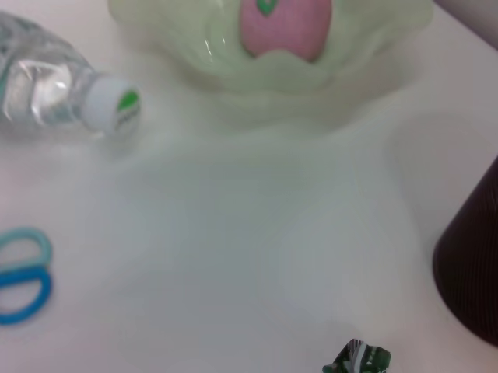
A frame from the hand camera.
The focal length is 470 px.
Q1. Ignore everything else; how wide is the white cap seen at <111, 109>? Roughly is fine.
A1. 32 millimeters

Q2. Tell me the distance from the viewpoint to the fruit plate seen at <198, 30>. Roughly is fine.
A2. 357 millimeters

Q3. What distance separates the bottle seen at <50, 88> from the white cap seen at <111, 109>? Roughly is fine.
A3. 38 millimeters

